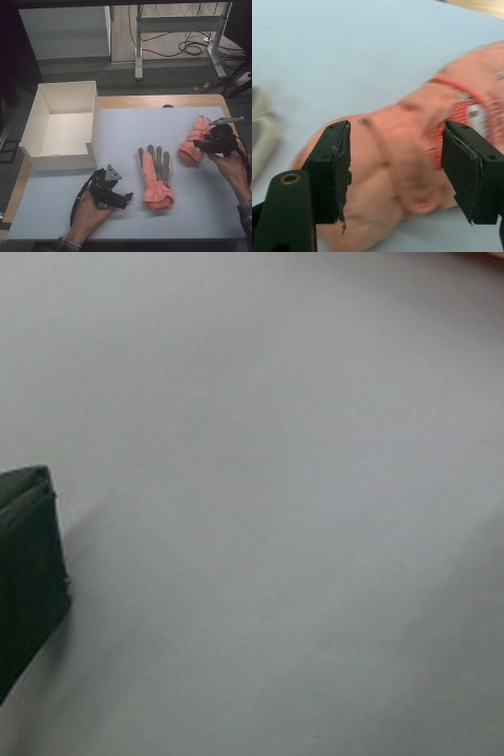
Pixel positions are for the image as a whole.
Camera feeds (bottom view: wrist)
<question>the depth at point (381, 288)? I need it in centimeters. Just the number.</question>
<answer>12.6</answer>
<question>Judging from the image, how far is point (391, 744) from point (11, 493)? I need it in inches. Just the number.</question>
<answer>2.7</answer>
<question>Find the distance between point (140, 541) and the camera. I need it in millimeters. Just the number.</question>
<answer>102</answer>
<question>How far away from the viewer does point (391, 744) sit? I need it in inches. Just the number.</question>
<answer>3.4</answer>
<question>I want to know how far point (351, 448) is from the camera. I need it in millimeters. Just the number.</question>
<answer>109</answer>
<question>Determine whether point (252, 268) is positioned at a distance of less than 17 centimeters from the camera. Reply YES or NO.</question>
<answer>YES</answer>
